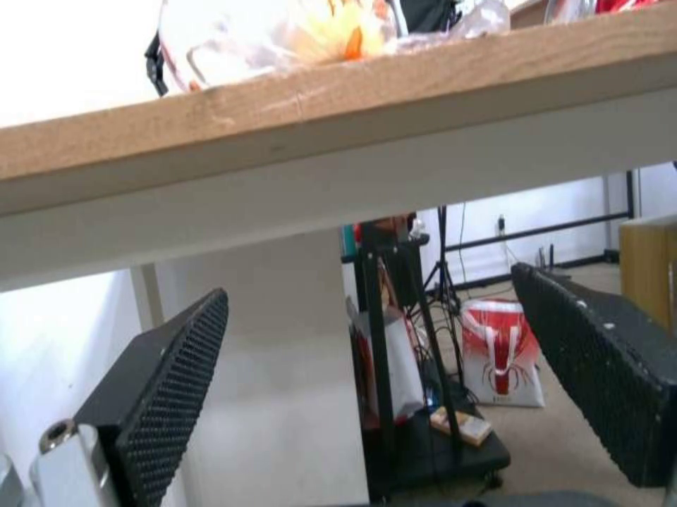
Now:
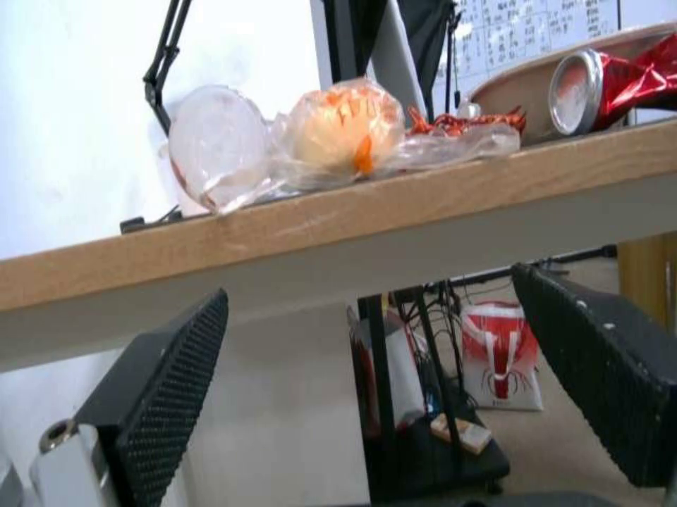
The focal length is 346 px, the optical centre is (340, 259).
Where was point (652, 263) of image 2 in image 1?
[655, 264]
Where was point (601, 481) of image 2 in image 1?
[603, 475]
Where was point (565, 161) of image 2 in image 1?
[556, 39]
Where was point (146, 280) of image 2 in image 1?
[132, 153]
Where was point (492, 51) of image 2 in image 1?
hidden
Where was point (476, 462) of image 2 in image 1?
[476, 453]
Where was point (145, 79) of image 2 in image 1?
[147, 54]
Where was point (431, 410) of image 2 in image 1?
[430, 403]
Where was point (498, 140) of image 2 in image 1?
[487, 16]
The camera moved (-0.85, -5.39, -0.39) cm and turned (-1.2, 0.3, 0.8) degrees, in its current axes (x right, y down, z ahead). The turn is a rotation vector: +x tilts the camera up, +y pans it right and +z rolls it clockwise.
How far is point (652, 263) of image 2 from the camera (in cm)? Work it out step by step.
Same point in image 1: (655, 264)
Lens distortion: small
Without the rotation = (655, 264) rotated by (1.2, -0.3, -0.8) degrees = (652, 252)
Shift in y = 252 - 263 = -11 px
Pixels from centre = 252 - 259 = -7 px
Depth = (focal length · move down - pixels from centre · move ahead) / shift = (346 · (-5.39) - (-7) · (-0.39)) / (-11) = (-1864.94 - 2.73) / (-11) = -1867.67 / (-11) = 169.8 cm
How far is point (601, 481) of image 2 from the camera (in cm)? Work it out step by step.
Same point in image 1: (603, 475)
Lens distortion: small, but non-square pixels can throw off triangulation
Estimated depth ≈ 100.9 cm
